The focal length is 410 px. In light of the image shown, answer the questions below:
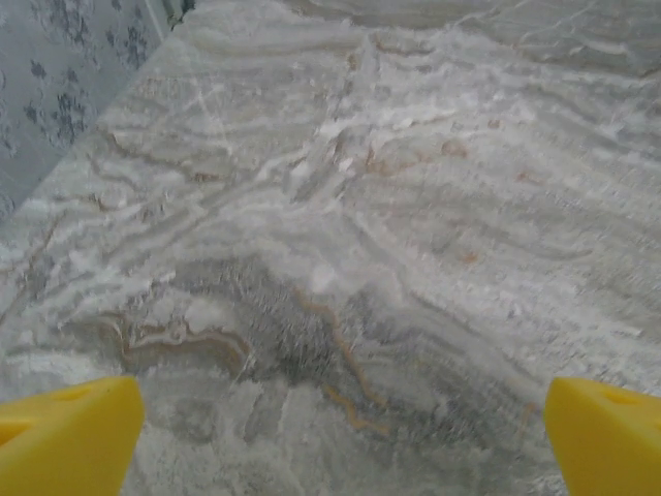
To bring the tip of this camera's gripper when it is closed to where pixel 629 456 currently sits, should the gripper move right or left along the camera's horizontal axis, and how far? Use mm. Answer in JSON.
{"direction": "right", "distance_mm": 48}

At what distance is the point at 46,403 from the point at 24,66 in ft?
1.052

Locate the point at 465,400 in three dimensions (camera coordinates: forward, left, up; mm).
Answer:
(146, -47, -55)

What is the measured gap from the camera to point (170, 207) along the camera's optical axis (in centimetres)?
21.7

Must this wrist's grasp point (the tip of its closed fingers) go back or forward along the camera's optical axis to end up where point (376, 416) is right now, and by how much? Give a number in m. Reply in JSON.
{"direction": "forward", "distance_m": 0.052}

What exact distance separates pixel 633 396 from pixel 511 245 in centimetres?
11.3

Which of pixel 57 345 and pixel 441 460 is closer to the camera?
pixel 441 460

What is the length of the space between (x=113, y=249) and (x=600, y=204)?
9.53 inches

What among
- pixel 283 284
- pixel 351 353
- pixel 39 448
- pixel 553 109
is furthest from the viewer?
pixel 553 109

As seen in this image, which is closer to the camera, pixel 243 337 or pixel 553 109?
pixel 243 337

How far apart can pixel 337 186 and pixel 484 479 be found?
14.6 centimetres

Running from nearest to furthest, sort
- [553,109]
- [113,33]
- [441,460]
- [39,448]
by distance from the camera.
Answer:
[39,448] < [441,460] < [553,109] < [113,33]

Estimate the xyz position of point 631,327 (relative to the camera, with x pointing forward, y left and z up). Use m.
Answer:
(0.157, -0.116, -0.031)

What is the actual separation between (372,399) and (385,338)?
0.081 feet

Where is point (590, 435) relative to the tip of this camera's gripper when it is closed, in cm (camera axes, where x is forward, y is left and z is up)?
(-1.6, -4.8, -0.1)

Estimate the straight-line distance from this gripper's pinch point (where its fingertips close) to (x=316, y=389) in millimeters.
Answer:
63

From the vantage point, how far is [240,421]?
14.8cm

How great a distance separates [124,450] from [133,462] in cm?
6.7

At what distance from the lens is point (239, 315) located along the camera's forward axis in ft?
0.571

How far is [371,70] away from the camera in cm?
28.2

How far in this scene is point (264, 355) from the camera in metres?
0.162

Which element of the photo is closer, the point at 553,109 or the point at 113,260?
the point at 113,260

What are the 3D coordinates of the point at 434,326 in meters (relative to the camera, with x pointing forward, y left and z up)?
(0.165, -0.040, -0.031)

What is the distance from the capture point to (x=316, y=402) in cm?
15.0

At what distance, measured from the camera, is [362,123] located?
24.7 centimetres

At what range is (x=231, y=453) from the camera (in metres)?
0.142

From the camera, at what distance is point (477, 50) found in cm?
28.8
